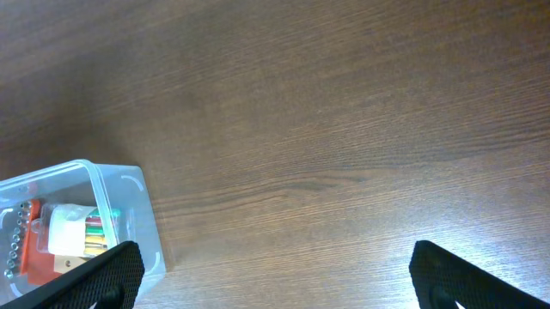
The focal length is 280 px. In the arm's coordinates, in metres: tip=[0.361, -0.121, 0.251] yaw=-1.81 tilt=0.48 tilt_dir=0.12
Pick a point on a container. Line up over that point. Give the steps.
Container: pixel (106, 187)
Where the gripper would land: (310, 185)
Offset right in the image ≈ -0.226 m
Offset up in the image ≈ -0.002 m
Image right, in the arm's axes = (cos(yaw), sin(yaw)) = (cos(-1.81), sin(-1.81)) = (-0.237, -0.972)
Image up, in the arm's axes = (-sin(yaw), cos(yaw)) = (0.972, -0.237)
Move = offset right × image right + offset up × image up = -0.226 × (-0.237, -0.972) + (-0.002) × (0.972, -0.237) = (0.052, 0.220) m
Target = tip + move = (0.361, -0.121) + (0.052, 0.220) = (0.413, 0.099) m
Length of the move = √(0.052² + 0.220²) = 0.226 m
Lined up before the move (within 0.02 m)? 0.226 ≥ 0.02, so no
